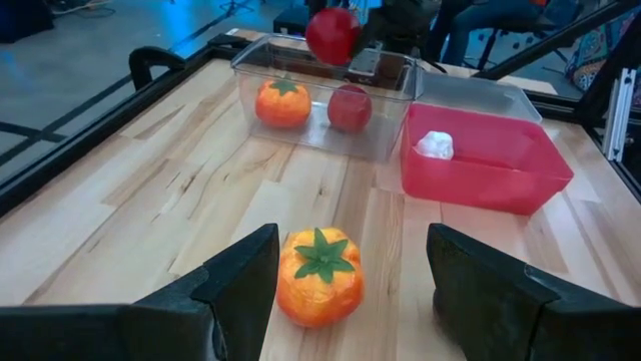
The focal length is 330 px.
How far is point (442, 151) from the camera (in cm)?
40.8
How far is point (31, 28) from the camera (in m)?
2.650
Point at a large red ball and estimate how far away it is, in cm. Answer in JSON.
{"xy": [333, 31], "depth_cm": 37.4}
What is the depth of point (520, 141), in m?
0.454
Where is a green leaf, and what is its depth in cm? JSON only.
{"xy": [307, 252], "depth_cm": 25.1}
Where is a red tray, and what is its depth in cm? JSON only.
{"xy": [506, 171], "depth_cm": 35.4}
